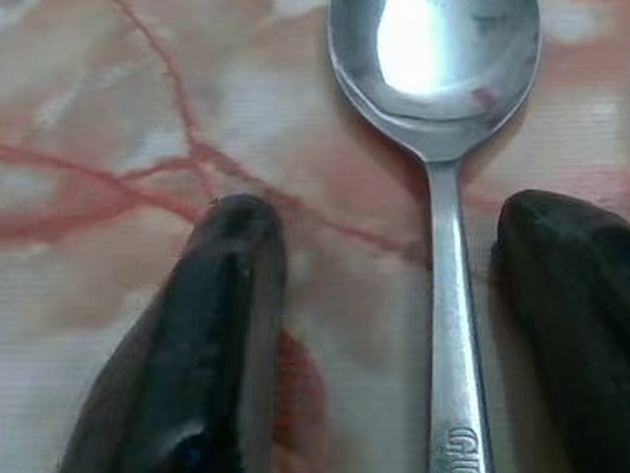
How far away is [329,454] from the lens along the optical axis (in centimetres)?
9.2

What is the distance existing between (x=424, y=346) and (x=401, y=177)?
32 mm

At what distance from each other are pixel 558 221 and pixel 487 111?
3.1 cm

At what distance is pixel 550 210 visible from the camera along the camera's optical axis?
9.8 cm

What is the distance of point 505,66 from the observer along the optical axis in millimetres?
118

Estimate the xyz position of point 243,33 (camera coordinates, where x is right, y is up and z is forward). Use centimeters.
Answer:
(-1.5, 4.4, 14.2)

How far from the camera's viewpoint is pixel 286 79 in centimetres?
13.2

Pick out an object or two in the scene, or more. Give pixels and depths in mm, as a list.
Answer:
- spoon (434, 48): 121 mm

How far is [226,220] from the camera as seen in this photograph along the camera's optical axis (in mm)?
99

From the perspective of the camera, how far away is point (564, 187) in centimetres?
11.2

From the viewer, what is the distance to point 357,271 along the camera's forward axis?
0.350 feet

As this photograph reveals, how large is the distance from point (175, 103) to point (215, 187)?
0.078 ft

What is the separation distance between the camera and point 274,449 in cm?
9.4

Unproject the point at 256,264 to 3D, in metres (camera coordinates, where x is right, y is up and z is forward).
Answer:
(-0.008, -0.004, 0.089)

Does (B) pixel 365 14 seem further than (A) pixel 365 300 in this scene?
Yes

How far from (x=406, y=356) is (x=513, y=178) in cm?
3.8

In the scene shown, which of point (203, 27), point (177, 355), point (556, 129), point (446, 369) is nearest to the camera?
point (177, 355)
